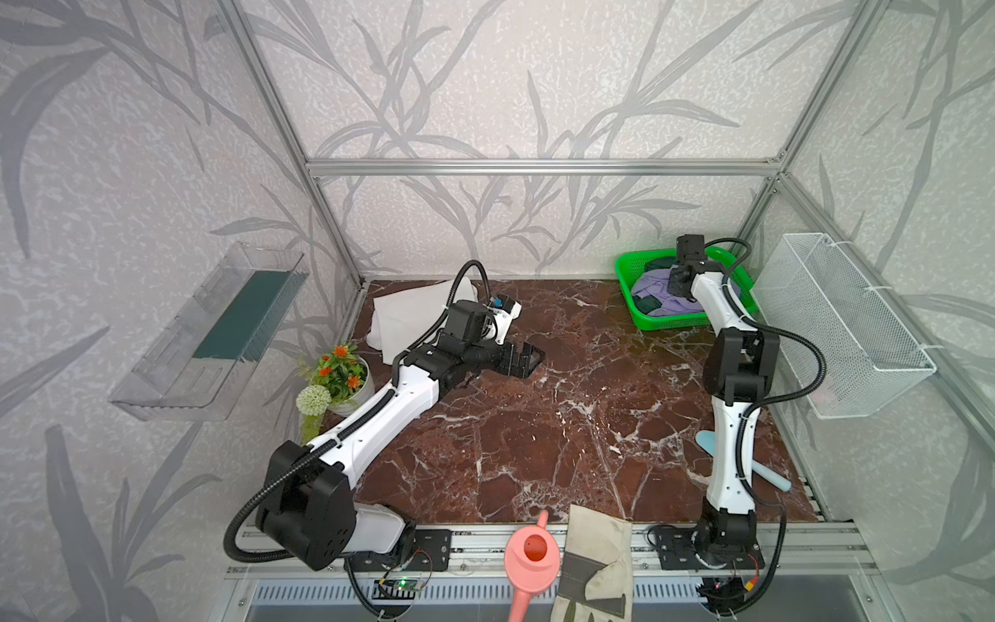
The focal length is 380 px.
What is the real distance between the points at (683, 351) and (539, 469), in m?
0.521
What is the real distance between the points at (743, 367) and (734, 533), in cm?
28.4
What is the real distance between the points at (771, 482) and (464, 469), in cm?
66.9
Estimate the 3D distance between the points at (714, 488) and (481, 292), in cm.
79.4
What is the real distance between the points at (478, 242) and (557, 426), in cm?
60.3
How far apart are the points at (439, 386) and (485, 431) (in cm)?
38.5
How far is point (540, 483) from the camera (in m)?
0.837
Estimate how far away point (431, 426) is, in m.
0.922
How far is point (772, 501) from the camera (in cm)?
82.0
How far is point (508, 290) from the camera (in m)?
1.218
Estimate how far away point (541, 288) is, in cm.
122.3
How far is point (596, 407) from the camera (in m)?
0.956
